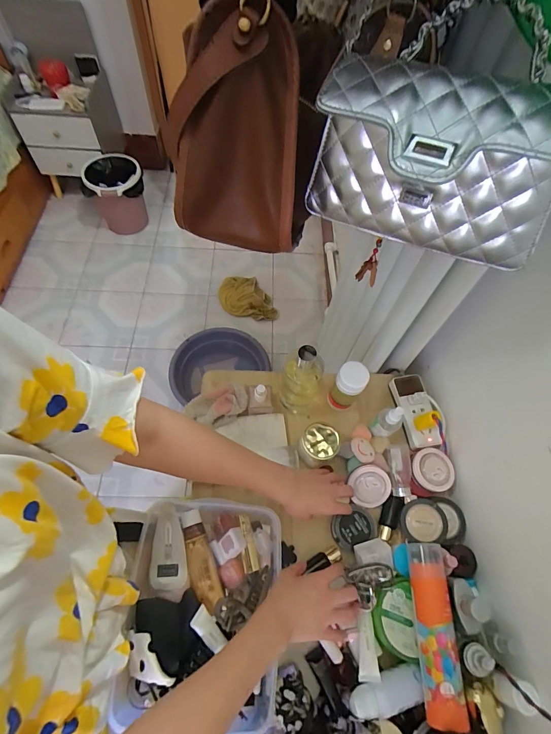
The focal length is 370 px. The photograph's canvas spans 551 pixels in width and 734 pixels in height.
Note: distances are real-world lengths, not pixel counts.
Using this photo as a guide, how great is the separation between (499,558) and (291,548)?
1.021 feet

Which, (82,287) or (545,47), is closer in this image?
(545,47)

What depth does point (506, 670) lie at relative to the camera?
1.555 ft

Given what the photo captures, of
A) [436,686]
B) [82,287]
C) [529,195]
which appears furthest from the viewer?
[82,287]

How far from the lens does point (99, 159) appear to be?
1824 mm

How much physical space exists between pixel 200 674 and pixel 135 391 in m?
0.281

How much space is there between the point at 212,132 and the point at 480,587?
69.8cm

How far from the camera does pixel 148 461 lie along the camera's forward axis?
0.389 metres

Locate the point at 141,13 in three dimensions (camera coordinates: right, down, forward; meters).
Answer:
(-0.663, -1.748, 1.813)

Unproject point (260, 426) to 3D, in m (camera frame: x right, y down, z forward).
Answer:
(-0.029, 0.111, 0.682)

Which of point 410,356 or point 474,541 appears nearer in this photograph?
point 474,541

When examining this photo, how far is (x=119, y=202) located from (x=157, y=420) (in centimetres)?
210.3

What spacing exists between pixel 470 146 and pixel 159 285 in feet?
5.523

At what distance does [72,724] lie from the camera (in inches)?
13.20

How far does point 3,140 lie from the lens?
5.833ft

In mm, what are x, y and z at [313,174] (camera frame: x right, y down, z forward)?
(37, -190, 361)

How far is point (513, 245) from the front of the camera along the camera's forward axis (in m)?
0.317

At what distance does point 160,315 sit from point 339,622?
144.6 centimetres

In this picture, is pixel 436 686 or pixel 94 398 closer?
pixel 94 398

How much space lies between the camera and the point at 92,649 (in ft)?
1.199

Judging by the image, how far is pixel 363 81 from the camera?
0.290 m

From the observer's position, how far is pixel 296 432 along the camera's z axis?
70.0 centimetres

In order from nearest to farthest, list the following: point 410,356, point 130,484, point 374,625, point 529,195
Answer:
point 529,195, point 374,625, point 410,356, point 130,484
